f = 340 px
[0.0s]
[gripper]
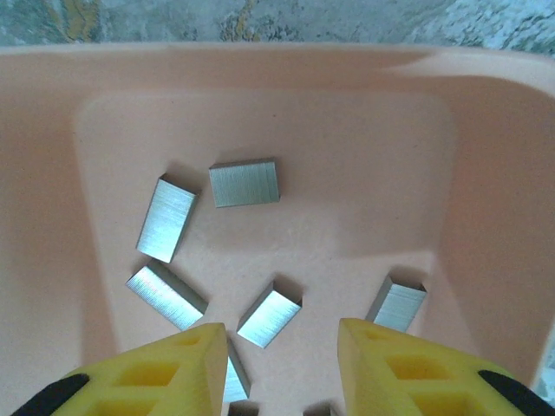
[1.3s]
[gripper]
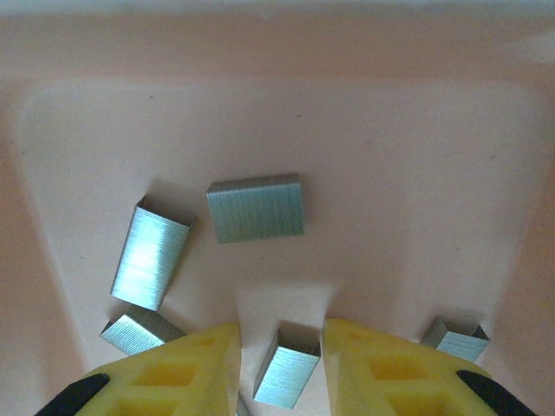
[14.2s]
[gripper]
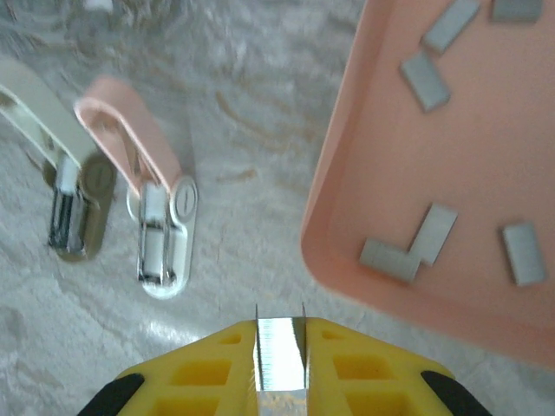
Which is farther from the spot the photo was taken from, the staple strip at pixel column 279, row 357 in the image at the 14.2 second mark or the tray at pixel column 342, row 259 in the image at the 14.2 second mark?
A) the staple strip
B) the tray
B
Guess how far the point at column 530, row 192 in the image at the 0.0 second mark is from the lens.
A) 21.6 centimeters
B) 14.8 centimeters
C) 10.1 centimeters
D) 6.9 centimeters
D
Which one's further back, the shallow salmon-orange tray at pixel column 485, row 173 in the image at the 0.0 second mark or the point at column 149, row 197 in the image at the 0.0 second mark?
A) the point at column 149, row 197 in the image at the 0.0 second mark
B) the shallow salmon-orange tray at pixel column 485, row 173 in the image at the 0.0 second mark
A
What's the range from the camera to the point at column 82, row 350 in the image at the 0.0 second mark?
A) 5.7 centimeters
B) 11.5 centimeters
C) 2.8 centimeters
B
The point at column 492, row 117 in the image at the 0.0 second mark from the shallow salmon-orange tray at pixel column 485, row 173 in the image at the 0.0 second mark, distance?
1.4 centimeters
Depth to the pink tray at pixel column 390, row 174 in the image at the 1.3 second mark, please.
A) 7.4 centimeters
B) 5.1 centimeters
A
